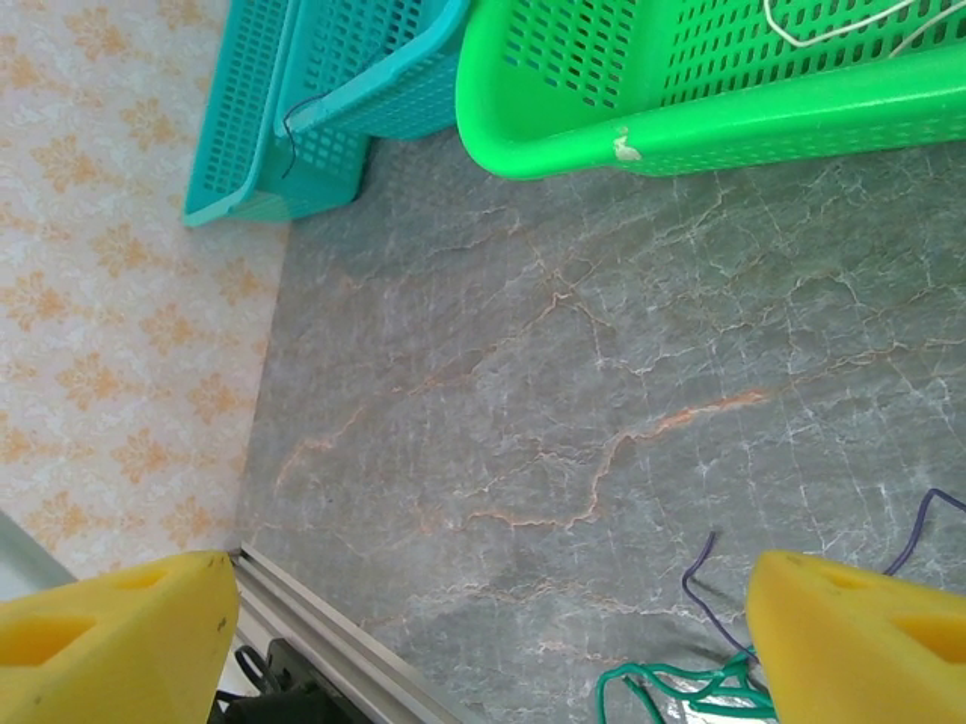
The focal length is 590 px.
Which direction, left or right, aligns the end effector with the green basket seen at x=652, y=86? Right.
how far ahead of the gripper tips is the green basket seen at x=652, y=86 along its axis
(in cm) 27.1 centimetres.
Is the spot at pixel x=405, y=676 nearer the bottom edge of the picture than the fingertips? Yes.
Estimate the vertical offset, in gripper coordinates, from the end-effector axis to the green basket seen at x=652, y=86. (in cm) Up by 6.5 centimetres.
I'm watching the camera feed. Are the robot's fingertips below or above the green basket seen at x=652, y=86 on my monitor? Below.
